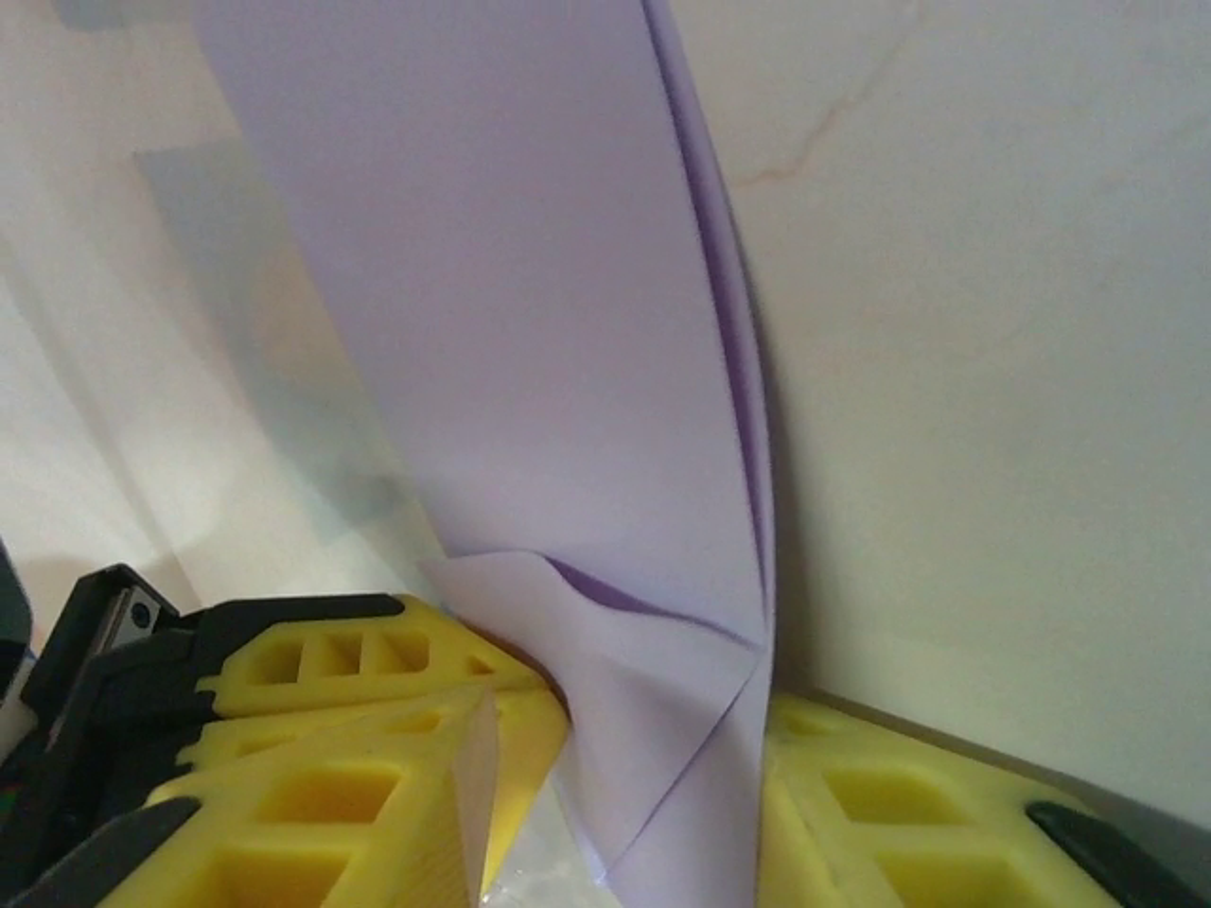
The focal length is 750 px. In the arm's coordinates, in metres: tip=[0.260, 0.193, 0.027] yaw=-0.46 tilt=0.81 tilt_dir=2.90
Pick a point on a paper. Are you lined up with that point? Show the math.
Paper: at (494, 174)
Spot straight below the gripper: (674, 668)
Error right in the image ≈ -0.038 m
Error up in the image ≈ 0.057 m
Image right, in the arm's axes = (cos(yaw), sin(yaw)) = (cos(-0.46), sin(-0.46)) = (0.896, -0.444)
Image up, in the arm's axes = (-sin(yaw), cos(yaw)) = (0.444, 0.896)
Move = error right * image right + error up * image up = -0.038 * (0.896, -0.444) + 0.057 * (0.444, 0.896) = (-0.009, 0.068) m
Target = tip + move = (0.260, 0.193) + (-0.009, 0.068) = (0.251, 0.261) m
Distance to move = sqrt((-0.009)^2 + 0.068^2) = 0.069 m
Lined up (within 0.02 m)? 0.069 >= 0.02, so no
